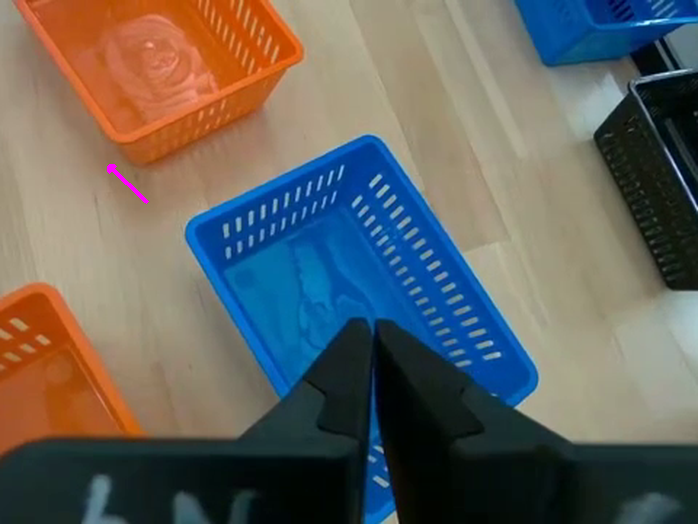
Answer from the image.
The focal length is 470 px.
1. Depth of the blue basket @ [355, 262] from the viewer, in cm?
around 28.3 cm
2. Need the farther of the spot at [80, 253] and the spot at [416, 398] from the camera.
the spot at [80, 253]
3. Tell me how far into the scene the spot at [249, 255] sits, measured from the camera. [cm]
around 26.5 cm
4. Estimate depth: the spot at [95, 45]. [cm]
around 27.3 cm
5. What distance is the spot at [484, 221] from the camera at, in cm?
around 31.7 cm
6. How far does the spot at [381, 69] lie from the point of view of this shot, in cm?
around 33.0 cm
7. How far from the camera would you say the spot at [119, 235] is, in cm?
around 24.8 cm
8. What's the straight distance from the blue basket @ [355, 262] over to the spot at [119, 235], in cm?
around 13.2 cm
